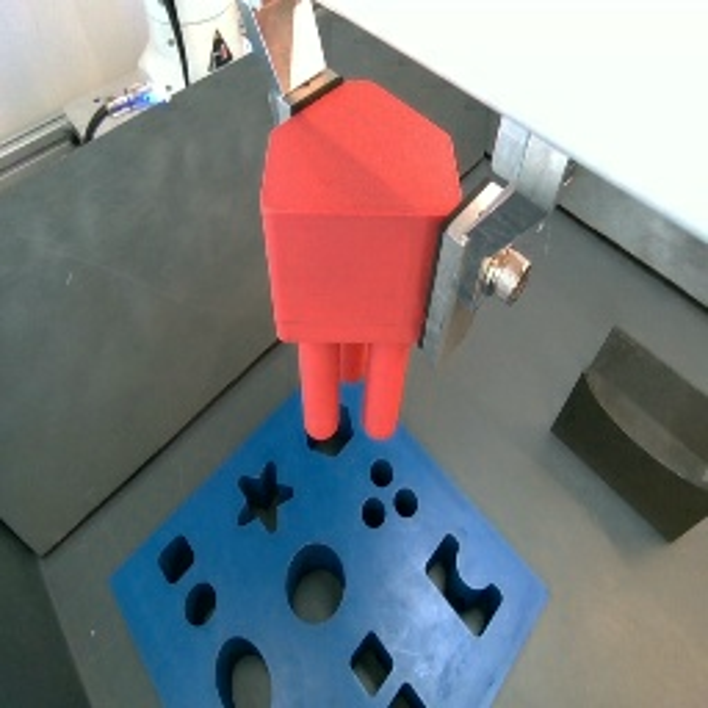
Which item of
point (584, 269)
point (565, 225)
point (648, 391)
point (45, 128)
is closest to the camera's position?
point (648, 391)

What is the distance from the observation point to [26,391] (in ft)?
1.145

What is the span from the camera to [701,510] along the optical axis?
0.338 meters

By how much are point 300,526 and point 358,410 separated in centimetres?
9.1

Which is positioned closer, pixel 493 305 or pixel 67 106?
pixel 493 305

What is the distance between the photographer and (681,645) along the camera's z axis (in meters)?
0.337

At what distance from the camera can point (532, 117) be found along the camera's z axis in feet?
0.235

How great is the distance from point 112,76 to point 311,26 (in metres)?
0.800

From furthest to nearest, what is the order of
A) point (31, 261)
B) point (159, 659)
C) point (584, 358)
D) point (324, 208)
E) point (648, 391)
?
point (584, 358)
point (648, 391)
point (31, 261)
point (159, 659)
point (324, 208)

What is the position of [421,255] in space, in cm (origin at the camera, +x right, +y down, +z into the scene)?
(2.2, -2.2, 12.4)

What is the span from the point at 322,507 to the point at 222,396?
0.530ft

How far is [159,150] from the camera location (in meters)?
0.400

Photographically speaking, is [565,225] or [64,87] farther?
[64,87]

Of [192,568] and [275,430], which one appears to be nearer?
[192,568]

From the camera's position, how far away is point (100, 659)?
0.333m

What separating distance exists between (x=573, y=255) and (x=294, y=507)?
430mm

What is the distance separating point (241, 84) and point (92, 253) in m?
0.191

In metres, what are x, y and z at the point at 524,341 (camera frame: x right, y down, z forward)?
(0.198, -0.013, 0.480)

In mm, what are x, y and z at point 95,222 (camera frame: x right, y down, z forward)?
(-219, -88, 376)

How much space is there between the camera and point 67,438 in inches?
14.48

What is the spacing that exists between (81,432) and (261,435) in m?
0.159

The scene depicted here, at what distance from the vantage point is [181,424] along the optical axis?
1.380 ft

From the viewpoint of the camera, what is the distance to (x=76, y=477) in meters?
0.372
